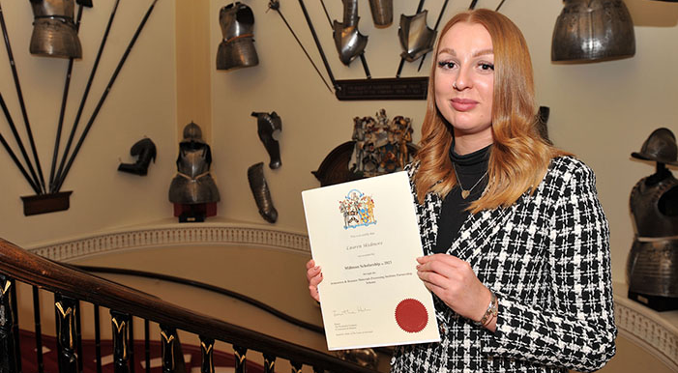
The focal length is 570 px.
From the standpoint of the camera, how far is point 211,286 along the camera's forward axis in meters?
5.33

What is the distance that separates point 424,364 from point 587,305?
384 millimetres

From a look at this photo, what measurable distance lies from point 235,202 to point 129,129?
1.22 metres

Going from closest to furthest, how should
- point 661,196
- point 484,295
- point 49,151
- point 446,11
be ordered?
point 484,295 → point 661,196 → point 446,11 → point 49,151

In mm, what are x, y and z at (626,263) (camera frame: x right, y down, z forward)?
(1637, 438, 3251)

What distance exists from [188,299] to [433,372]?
447 cm

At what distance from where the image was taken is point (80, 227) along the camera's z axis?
4.99 m

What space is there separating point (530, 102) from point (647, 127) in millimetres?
2354

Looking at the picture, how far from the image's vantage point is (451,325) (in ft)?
4.08

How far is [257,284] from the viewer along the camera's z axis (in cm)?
542

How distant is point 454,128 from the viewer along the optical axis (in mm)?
1344

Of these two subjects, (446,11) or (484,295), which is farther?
(446,11)

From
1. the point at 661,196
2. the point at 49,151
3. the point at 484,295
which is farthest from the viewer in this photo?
the point at 49,151

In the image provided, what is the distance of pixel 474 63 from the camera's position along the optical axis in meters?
1.20

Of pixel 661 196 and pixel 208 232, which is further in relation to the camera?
pixel 208 232

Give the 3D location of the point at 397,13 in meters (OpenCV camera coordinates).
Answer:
(0.44, -1.31, 4.27)

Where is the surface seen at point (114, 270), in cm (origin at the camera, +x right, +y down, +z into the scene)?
(-195, 73, 497)

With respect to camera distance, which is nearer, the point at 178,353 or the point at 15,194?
the point at 178,353

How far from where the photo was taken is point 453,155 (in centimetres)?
134

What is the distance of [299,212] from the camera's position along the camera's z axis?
514cm

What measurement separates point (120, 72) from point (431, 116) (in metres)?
4.47

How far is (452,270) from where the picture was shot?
1106 millimetres

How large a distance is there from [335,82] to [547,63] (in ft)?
5.82
